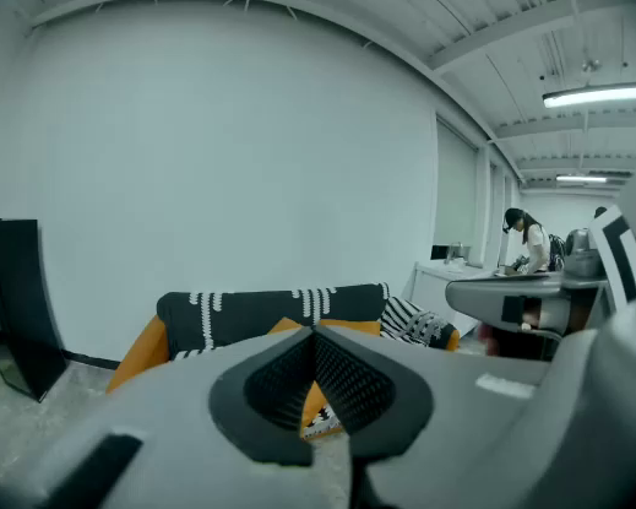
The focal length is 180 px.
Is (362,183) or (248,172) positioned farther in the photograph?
(362,183)

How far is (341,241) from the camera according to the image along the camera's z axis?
121.1 cm

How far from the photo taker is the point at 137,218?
70.7cm

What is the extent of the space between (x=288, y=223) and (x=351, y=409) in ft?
3.345

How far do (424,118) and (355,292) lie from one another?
1.703m

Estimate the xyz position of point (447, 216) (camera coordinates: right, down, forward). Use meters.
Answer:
(1.463, -0.403, 1.833)

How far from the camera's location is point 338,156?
108.9 cm

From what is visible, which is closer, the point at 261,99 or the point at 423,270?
the point at 261,99

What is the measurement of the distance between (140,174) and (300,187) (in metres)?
0.901

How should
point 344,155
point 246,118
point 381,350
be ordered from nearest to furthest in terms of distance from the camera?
point 381,350, point 246,118, point 344,155

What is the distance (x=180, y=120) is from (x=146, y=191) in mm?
425

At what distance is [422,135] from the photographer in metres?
1.364

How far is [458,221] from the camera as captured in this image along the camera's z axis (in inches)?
77.50

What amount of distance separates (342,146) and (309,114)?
0.963 feet

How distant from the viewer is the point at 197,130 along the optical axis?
0.742m

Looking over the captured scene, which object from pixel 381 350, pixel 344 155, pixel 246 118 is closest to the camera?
pixel 381 350

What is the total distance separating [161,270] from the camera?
0.805 m

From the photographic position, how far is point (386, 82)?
44.49 inches

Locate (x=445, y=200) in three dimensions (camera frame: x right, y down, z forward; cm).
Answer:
(140.2, -56.6, 176.9)

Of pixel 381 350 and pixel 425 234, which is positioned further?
pixel 425 234

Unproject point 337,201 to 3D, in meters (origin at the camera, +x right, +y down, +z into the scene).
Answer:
(0.128, -0.335, 1.147)

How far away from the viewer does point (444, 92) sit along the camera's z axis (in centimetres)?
145.8

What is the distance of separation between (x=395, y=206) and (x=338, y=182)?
52.4 cm
